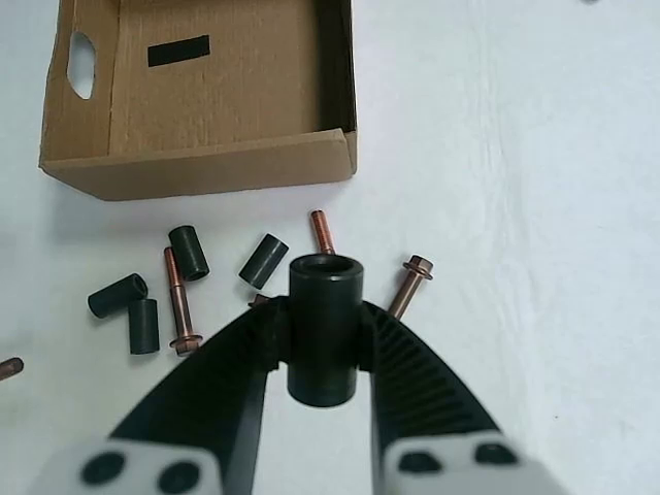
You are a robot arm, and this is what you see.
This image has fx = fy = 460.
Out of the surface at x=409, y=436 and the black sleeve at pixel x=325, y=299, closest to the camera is the surface at x=409, y=436.
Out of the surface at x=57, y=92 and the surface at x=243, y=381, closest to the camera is the surface at x=243, y=381.
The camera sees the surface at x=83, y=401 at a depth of 0.301 m.
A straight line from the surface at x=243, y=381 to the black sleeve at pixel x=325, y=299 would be 0.034 m long.
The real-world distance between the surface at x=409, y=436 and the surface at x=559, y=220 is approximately 0.248 m.
